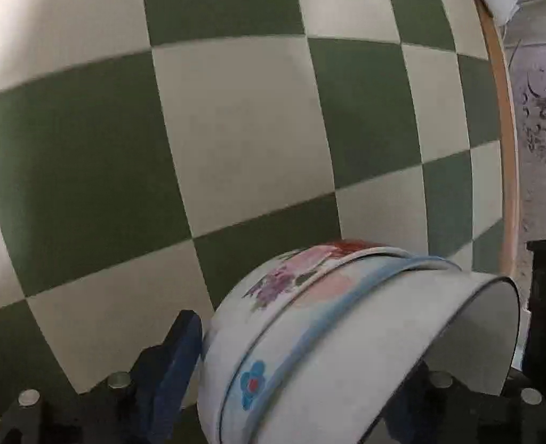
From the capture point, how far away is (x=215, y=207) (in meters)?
0.137

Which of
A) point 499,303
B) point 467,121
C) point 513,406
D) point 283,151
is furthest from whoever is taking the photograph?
point 467,121

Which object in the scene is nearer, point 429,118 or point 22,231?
point 22,231

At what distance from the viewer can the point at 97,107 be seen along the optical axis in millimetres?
106

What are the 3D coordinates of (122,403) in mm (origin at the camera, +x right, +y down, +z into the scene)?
(-38, 45, 66)

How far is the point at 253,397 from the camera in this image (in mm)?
74

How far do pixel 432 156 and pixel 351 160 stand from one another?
0.079m

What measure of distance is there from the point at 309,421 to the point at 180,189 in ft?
0.322

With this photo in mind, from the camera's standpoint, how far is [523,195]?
1.331 feet

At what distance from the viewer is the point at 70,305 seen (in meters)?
0.111

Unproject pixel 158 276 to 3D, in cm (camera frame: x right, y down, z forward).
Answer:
(-4.8, 2.2, 12.9)

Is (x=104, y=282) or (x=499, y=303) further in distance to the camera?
(x=104, y=282)

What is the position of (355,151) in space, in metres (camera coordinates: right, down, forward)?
(0.044, -0.038, 0.169)

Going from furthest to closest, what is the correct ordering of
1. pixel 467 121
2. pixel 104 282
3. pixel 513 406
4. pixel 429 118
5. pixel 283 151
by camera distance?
pixel 467 121 → pixel 429 118 → pixel 283 151 → pixel 104 282 → pixel 513 406

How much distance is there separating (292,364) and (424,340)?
0.103ft

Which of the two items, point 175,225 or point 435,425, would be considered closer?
point 435,425

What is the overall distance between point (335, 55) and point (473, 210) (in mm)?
187

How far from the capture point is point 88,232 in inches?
4.41

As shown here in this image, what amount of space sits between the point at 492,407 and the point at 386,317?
4.2 cm

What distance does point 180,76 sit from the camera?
4.71 inches

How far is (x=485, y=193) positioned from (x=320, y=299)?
0.835 ft

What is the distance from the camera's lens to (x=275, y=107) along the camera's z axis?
5.62 inches

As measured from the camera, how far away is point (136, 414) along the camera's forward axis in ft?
0.218
